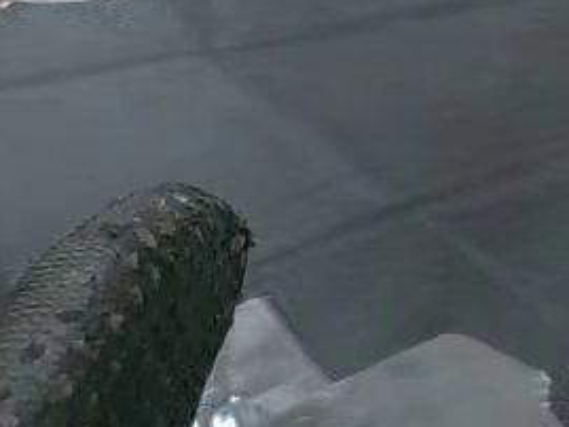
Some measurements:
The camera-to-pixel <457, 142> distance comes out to 38 centimeters.
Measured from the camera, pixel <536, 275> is 29 centimeters away.
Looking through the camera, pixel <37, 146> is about 40 centimeters away.
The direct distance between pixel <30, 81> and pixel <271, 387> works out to 27 centimeters.
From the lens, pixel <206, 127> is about 41 centimeters away.
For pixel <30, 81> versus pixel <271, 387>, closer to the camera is pixel <271, 387>.
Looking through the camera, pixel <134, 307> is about 8 centimeters away.
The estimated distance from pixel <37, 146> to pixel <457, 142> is 19 centimeters.
